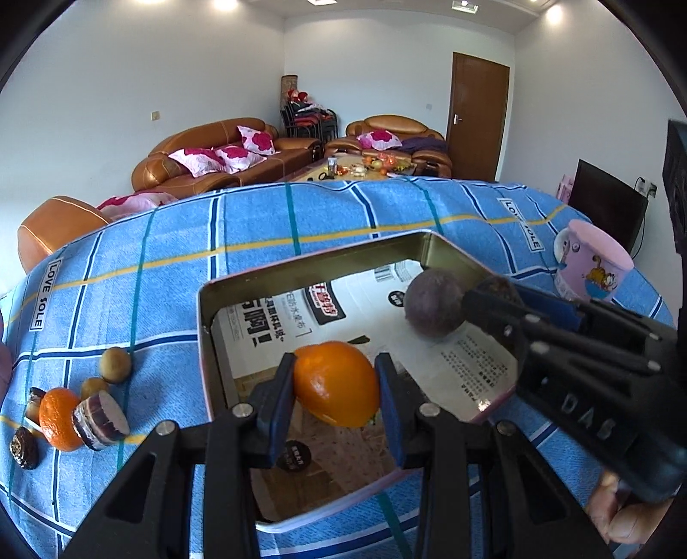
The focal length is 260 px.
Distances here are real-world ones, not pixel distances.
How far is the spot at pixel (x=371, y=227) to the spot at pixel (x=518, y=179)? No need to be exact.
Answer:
The distance is about 378 cm.
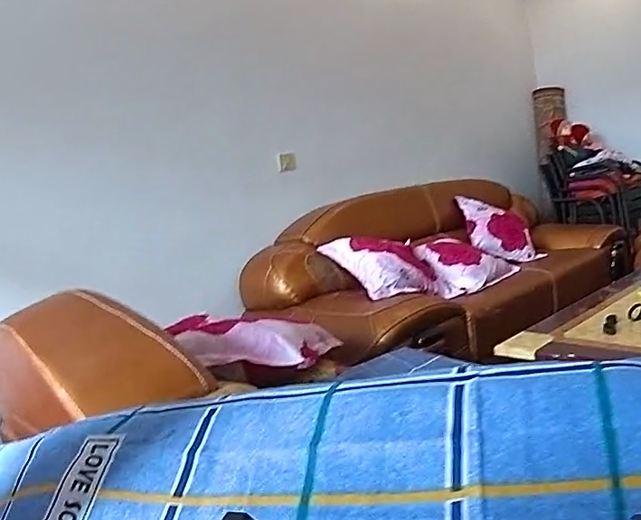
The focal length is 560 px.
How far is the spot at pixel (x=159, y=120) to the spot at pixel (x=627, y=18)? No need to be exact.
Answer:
The distance is about 344 cm.
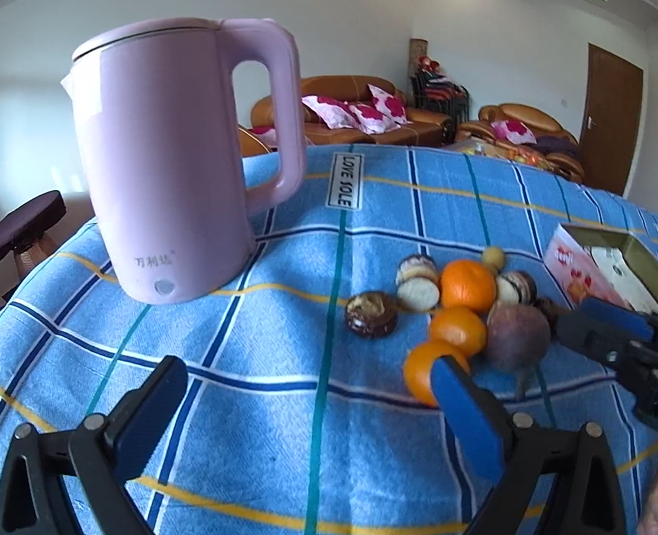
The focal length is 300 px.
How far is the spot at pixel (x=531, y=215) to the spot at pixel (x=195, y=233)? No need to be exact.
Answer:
The distance is about 37 cm.
